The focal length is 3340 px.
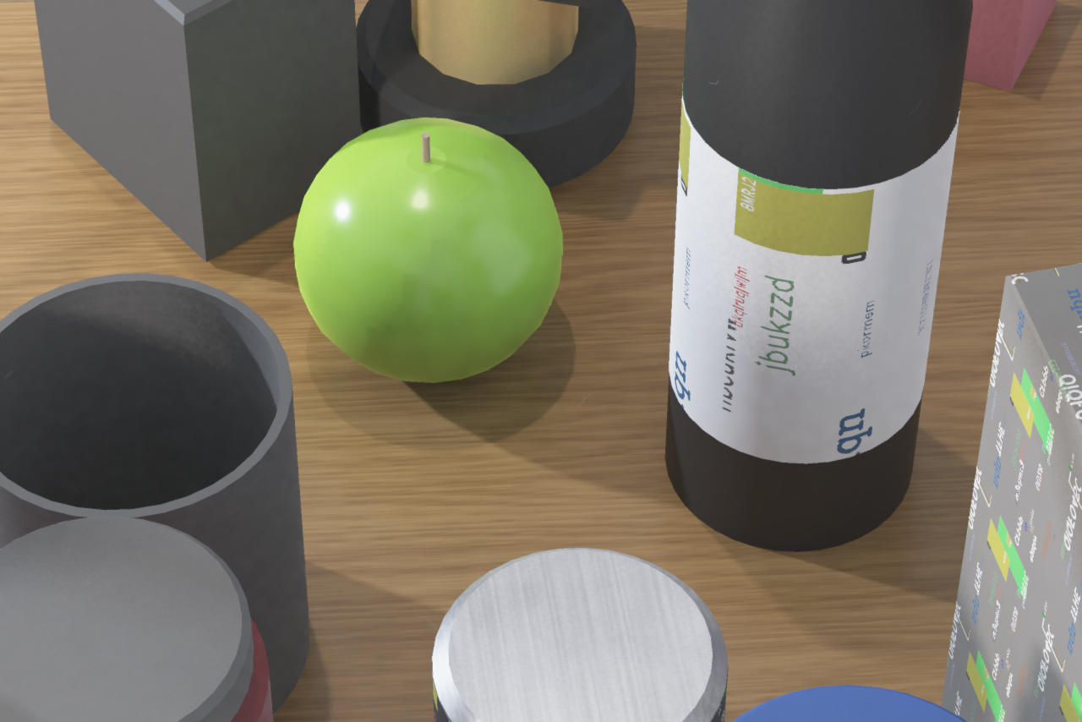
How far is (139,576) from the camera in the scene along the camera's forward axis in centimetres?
79.5

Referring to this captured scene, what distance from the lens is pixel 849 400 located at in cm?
95.2

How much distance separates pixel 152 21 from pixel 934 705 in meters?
0.366

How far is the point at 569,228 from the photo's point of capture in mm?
1092

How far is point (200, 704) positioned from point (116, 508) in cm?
23.1

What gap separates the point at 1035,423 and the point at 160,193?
1.259 feet

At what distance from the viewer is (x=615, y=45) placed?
1102 millimetres

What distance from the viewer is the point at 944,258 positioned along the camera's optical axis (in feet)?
3.556

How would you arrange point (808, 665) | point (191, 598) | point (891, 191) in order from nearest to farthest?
point (191, 598) < point (891, 191) < point (808, 665)

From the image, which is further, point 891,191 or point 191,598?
point 891,191

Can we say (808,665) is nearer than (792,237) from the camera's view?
No

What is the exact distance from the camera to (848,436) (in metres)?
0.964

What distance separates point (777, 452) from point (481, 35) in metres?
0.190

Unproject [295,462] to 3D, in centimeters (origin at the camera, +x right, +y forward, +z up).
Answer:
(-6.7, 91.3, -2.8)

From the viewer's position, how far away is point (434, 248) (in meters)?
0.991

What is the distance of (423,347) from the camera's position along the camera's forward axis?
1.003 meters

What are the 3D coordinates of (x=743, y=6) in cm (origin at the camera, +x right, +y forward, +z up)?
(5.2, 86.5, 9.2)

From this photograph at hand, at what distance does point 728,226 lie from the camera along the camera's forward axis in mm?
913

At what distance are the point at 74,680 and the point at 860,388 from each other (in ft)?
0.900

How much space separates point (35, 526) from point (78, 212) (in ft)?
0.785

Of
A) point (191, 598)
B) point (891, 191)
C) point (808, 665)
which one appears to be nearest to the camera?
point (191, 598)

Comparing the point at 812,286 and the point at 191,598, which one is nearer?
the point at 191,598

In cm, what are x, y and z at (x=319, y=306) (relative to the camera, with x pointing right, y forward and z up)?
(-6.7, 101.3, 1.7)
